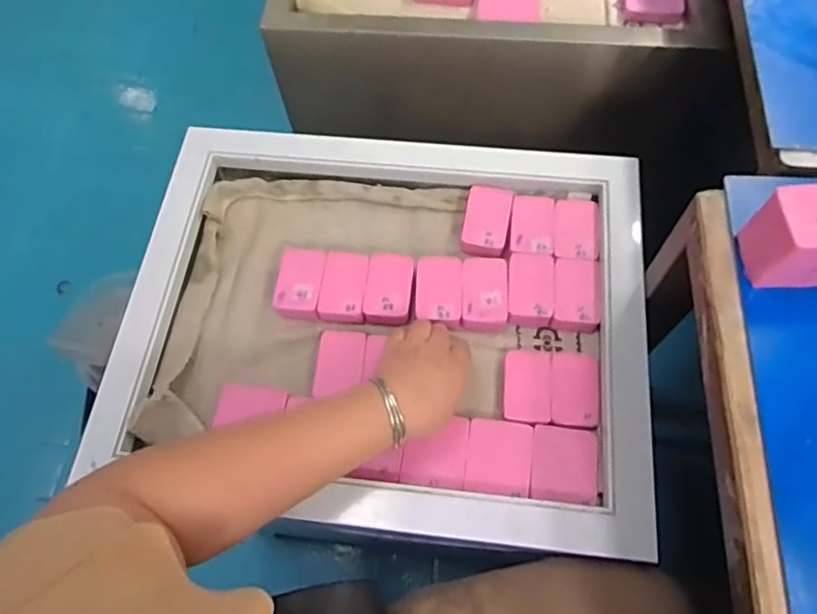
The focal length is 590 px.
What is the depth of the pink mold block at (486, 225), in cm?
64.4
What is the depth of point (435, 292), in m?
0.602
